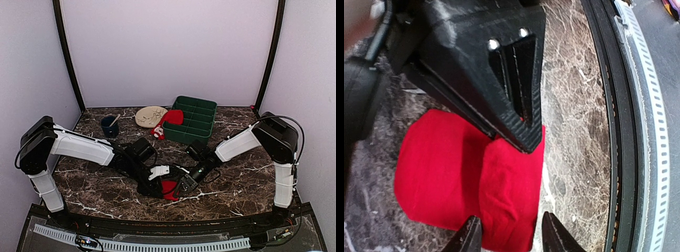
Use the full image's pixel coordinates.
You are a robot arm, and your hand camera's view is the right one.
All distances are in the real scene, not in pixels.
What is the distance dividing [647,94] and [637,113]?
3.8 centimetres

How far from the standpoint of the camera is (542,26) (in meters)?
0.083

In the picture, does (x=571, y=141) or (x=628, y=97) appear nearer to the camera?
(x=571, y=141)

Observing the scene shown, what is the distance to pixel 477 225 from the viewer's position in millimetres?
81

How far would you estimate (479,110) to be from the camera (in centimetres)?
7.7

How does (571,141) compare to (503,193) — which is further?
(571,141)

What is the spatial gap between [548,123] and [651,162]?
142 mm

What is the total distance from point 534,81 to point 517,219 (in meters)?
0.074

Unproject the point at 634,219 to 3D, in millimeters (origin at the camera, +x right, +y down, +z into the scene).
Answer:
(141, 103, 148)

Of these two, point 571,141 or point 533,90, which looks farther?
point 571,141

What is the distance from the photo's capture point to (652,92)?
0.607ft

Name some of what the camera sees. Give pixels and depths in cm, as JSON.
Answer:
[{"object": "thick roll", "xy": [509, 184], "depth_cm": 9.0}]

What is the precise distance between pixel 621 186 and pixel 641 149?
2.05 inches

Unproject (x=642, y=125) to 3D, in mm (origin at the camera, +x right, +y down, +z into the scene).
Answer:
(157, -1, 169)

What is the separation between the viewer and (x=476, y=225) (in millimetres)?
78

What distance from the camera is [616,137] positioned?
0.157 m

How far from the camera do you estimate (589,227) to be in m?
0.133

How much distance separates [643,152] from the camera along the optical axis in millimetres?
163
